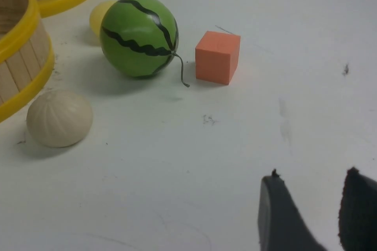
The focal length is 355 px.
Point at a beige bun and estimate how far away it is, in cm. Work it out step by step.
Position in the image: (60, 117)
Opposite edges: (26, 119), (92, 119)
Span in the image = 92 - 26 = 66 px
True span ≈ 5.2 cm
Depth = focal length × true span / span in the image = 355 × 5.2 / 66 = 28.0 cm
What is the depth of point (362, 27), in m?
0.39
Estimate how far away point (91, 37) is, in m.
0.41
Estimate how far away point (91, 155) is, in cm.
29.1
